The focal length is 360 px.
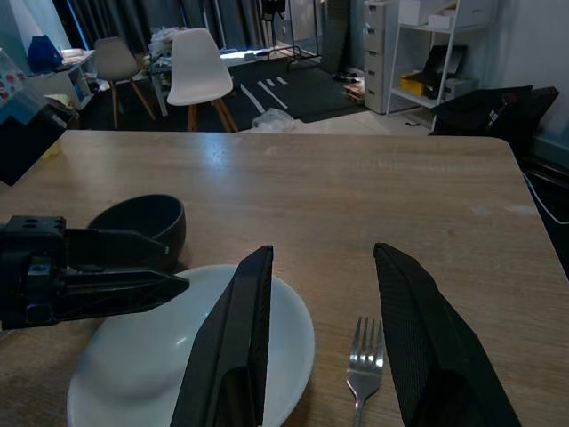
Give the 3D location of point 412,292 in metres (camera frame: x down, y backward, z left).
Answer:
(0.019, -0.081, -0.028)

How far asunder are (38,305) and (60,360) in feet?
0.43

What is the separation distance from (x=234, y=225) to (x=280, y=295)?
0.513ft

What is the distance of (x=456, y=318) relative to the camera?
74 mm

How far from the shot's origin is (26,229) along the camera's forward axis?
18.6 cm

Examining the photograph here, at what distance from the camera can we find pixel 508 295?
28.4cm

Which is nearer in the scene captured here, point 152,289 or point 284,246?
point 152,289

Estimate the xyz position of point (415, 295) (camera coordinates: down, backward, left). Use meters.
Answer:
(0.019, -0.079, -0.028)

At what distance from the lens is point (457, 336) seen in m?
0.07

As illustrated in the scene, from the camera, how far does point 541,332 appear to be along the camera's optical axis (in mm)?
254

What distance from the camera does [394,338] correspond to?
8.8 cm

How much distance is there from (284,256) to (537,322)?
0.686 ft

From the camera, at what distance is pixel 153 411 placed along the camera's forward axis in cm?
23.0

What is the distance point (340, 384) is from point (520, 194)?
0.978ft

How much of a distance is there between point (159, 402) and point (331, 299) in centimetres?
14.5

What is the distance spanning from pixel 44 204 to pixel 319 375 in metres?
0.47

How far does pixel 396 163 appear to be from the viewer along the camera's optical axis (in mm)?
488

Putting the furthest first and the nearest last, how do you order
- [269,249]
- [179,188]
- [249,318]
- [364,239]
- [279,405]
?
[179,188], [364,239], [279,405], [269,249], [249,318]

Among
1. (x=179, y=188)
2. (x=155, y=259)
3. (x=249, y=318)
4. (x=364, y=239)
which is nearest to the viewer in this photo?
(x=249, y=318)

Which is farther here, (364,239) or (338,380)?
(364,239)

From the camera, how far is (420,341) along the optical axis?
7.2 cm

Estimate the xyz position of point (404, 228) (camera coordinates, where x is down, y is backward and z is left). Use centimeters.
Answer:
(2.0, -37.2, -12.1)

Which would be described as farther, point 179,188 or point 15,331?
point 179,188
